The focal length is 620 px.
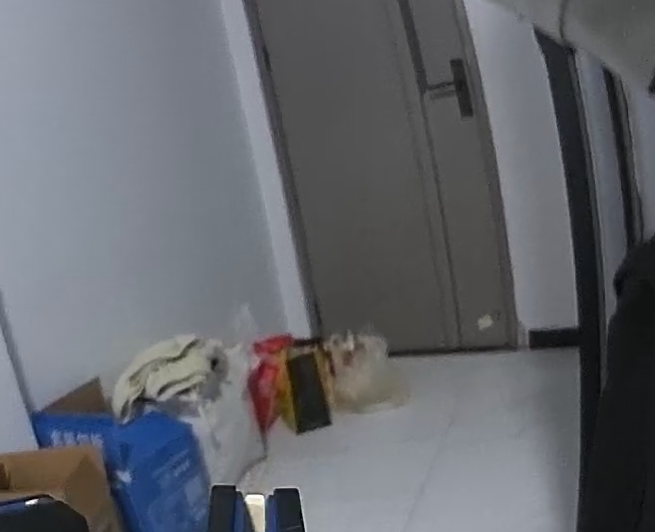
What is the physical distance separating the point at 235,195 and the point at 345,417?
0.905 metres

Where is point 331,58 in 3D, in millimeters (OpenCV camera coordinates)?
(29, -806, 2297)

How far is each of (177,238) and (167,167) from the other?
0.228m

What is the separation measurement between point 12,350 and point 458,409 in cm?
126.7

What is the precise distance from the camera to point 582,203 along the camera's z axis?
0.704m

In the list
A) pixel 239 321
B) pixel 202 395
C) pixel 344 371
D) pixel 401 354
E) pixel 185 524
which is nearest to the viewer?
pixel 185 524

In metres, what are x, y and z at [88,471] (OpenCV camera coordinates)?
(-0.441, 0.376, 1.031)

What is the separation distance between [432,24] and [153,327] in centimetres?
145.6

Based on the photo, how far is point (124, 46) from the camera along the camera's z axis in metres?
1.714

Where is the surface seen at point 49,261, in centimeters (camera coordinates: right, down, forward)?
(-65.6, -2.4, 135.7)

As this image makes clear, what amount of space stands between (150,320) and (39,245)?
0.455 metres

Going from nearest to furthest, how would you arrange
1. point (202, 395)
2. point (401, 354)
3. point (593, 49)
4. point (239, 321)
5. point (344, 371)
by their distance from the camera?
point (593, 49), point (202, 395), point (344, 371), point (239, 321), point (401, 354)

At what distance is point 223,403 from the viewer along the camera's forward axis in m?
1.456

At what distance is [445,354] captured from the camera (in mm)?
2331

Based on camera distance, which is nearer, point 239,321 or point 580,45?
point 580,45

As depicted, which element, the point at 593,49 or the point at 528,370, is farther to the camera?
the point at 528,370

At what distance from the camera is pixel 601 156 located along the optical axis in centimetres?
116.6

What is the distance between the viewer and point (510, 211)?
217.9 centimetres

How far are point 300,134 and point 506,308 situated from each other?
3.426 feet

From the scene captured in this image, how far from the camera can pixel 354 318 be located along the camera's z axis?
251.0 centimetres

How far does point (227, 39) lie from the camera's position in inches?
92.13

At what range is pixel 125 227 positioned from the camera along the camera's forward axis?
1640 mm

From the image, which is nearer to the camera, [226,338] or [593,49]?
[593,49]
